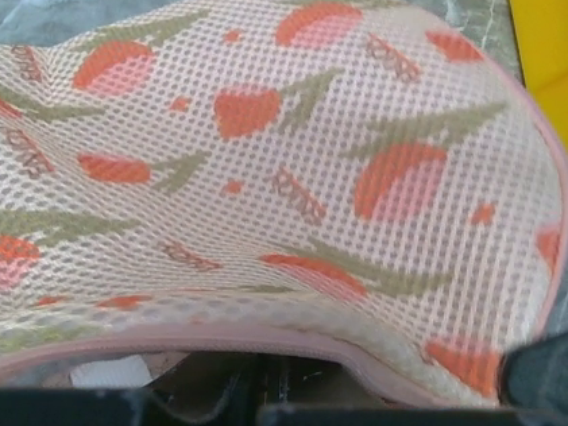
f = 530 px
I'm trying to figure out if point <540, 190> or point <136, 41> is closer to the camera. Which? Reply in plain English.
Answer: Point <540, 190> is in front.
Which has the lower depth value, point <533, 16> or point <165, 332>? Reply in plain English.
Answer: That would be point <165, 332>.
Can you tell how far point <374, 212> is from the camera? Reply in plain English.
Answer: Roughly 5.8 inches from the viewpoint.
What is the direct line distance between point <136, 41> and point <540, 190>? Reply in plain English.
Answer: Estimated: 5.6 inches.
